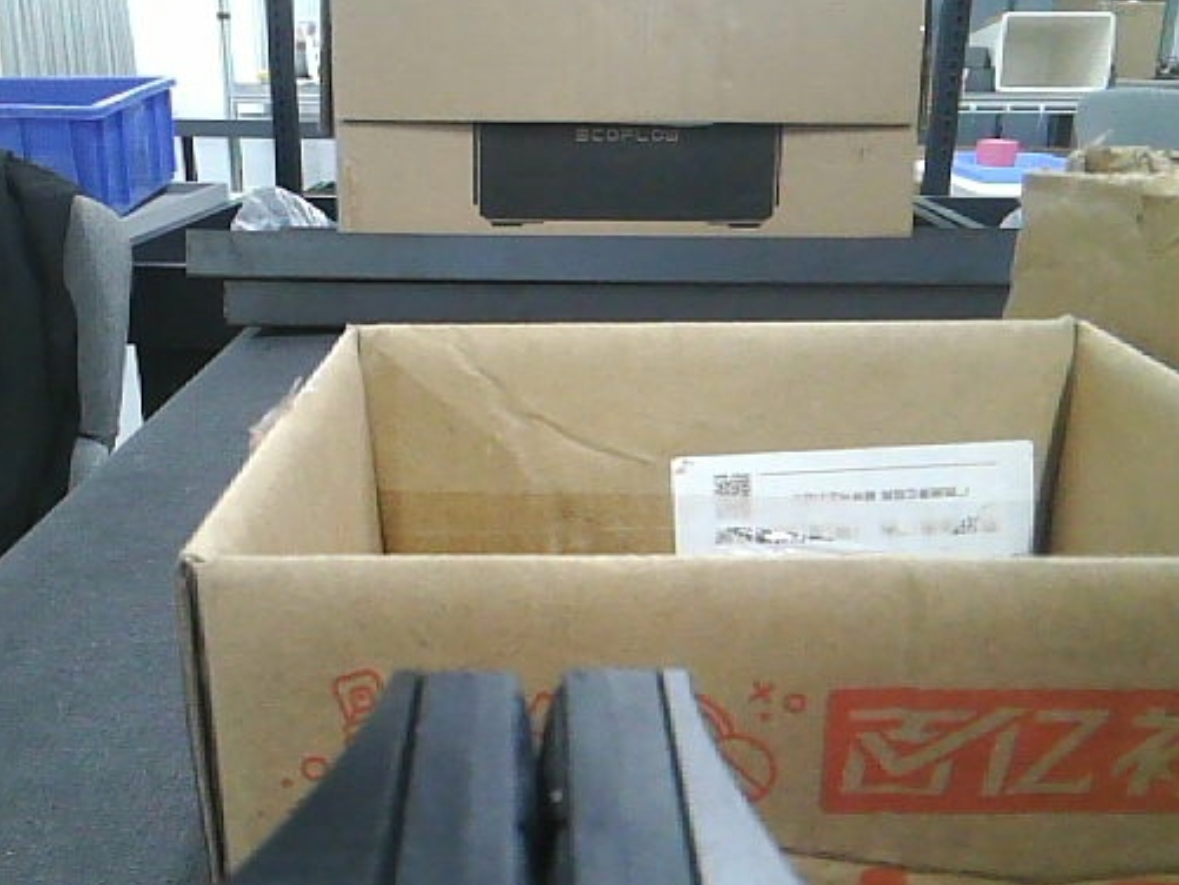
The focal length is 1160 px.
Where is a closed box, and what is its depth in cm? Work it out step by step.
Pixel: (620, 69)
Opposite edges: (332, 90), (918, 93)
Size in pixels = sqrt((918 - 332)**2 + (93 - 90)**2) = 586 px
Real size ~ 47.6 cm
Depth = focal length * real size / size in pixels = 1160 * 47.6 / 586 = 94.2 cm
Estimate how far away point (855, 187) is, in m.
0.97
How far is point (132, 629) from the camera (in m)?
0.50
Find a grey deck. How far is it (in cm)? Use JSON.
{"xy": [3, 801], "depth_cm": 38.5}
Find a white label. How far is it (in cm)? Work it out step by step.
Pixel: (855, 500)
Opposite edges: (674, 498), (1038, 498)
Size in pixels = 1038 - 674 = 364 px
Real size ~ 10.8 cm
Depth = focal length * real size / size in pixels = 1160 * 10.8 / 364 = 34.4 cm
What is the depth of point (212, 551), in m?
0.22
